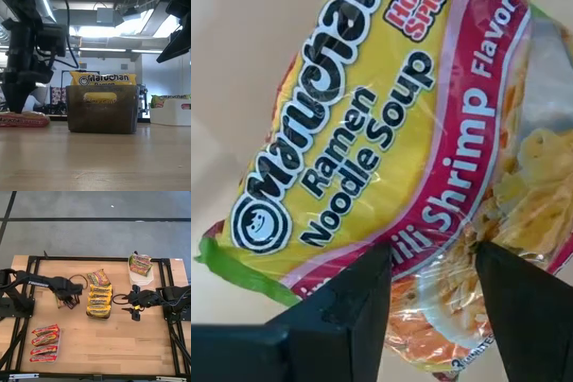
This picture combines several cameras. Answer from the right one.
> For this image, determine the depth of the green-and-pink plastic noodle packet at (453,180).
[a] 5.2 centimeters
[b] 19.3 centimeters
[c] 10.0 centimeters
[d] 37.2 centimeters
[c]
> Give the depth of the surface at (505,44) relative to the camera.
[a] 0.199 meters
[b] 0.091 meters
[b]
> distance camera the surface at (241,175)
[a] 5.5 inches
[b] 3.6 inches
[a]
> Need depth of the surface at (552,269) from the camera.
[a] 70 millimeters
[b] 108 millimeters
[b]
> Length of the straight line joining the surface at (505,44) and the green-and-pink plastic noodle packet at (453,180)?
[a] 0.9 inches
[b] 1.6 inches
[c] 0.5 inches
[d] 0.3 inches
[b]
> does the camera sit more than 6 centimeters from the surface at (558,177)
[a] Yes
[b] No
[a]
